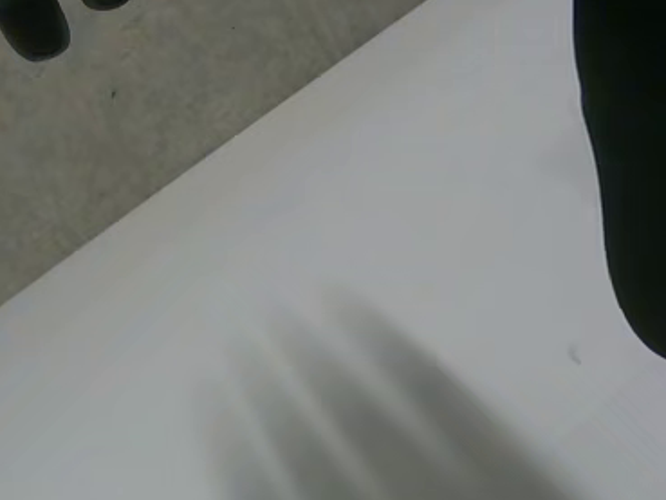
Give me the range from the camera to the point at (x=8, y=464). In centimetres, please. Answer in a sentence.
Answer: It's roughly 41.5 cm from the lens.
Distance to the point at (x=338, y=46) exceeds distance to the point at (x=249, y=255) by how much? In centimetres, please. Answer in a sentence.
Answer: My estimate is 24.6 cm.
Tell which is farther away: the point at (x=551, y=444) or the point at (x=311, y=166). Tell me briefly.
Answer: The point at (x=311, y=166), by depth.
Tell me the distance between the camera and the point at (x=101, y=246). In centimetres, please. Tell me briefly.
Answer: Somewhere near 65.2 cm.
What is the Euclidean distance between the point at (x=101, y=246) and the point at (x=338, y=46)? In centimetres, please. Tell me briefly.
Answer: Looks like 30.7 cm.
